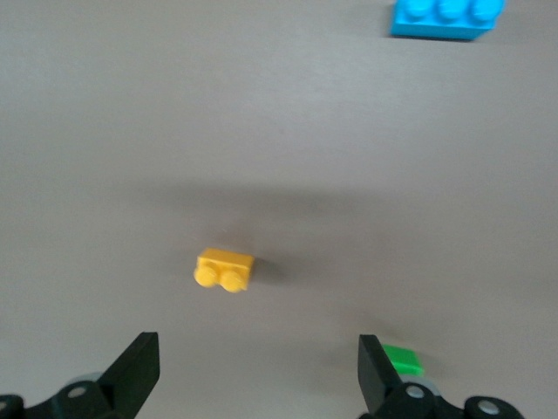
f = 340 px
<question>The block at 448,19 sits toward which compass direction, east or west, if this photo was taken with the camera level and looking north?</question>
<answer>east</answer>
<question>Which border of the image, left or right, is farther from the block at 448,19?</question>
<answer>left</answer>
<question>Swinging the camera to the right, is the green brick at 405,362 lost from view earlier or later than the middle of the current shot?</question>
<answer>later</answer>
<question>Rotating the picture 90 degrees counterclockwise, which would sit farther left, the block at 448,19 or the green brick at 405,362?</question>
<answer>the block</answer>
